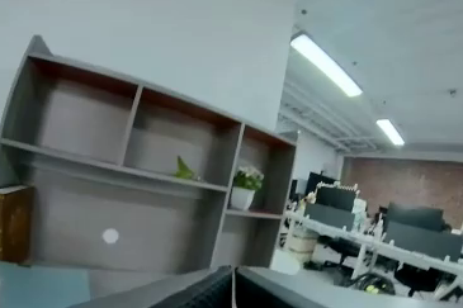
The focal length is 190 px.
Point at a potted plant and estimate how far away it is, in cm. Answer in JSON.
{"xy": [247, 180], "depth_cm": 62.8}
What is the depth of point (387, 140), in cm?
381.2
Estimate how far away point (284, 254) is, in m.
1.26
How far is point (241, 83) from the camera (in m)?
0.72
